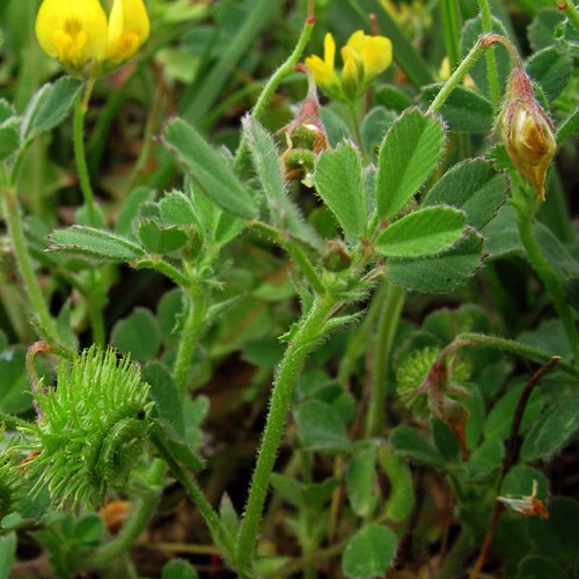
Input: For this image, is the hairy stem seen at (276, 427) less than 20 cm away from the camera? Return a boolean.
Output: true
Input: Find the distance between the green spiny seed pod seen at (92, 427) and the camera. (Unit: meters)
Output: From where the picture was taken, the green spiny seed pod seen at (92, 427) is about 0.11 m away.
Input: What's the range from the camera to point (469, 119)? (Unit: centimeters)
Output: The distance from the camera to point (469, 119) is 13 cm.
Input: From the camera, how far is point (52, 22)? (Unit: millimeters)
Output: Point (52, 22) appears at a camera distance of 129 mm.
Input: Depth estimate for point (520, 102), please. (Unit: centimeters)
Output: Along the camera's viewing axis, point (520, 102) is 11 cm out.
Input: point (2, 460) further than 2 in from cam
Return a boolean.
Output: true
